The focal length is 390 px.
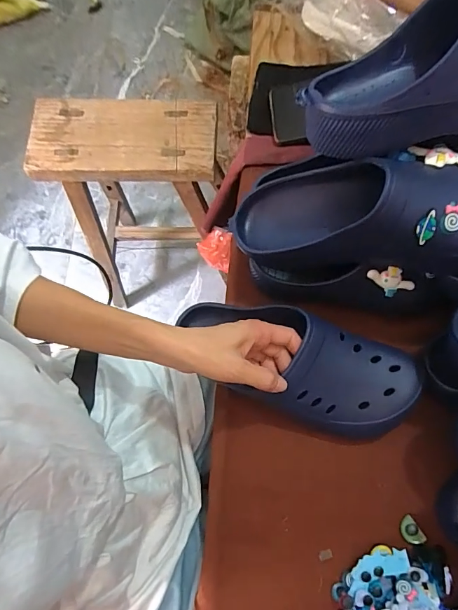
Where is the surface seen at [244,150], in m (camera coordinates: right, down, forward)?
(0.029, -0.208, 0.603)

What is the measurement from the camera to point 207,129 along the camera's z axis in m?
0.824

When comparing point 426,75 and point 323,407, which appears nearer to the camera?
point 426,75

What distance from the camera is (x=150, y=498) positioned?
43.8 cm

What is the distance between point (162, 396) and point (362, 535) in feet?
0.980

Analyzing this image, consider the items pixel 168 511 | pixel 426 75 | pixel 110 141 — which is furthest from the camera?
pixel 110 141

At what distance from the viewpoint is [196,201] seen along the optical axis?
0.864 m

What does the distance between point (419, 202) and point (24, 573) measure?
0.406 metres

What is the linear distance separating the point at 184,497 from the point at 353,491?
23.2 cm

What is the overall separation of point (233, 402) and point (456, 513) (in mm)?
270

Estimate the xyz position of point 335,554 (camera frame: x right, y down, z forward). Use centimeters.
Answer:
(12.0, 28.0, 38.3)

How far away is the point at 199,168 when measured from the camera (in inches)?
30.98

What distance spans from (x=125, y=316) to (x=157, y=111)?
59.5cm

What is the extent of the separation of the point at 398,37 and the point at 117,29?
176.9 centimetres

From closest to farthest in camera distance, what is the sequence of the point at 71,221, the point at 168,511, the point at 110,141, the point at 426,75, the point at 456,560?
the point at 426,75, the point at 456,560, the point at 168,511, the point at 110,141, the point at 71,221

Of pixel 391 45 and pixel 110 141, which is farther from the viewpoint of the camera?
pixel 110 141

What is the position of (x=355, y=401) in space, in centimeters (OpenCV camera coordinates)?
(13.7, 10.8, 39.3)

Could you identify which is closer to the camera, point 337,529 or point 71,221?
point 337,529

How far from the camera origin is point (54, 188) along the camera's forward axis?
152.7cm

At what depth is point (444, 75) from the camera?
0.321 m

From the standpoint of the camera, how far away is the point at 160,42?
68.96 inches

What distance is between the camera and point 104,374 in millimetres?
490

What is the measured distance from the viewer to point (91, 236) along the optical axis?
925mm
